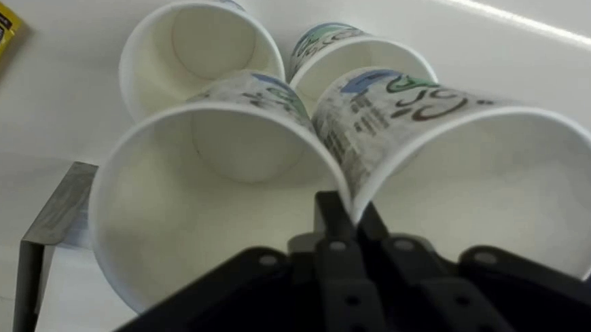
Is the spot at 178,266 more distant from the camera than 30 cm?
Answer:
No
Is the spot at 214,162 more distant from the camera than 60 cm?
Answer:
No
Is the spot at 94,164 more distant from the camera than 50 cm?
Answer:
No
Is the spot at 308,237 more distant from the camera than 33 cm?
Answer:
No
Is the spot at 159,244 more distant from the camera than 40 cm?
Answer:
No
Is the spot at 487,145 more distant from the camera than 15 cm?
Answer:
Yes
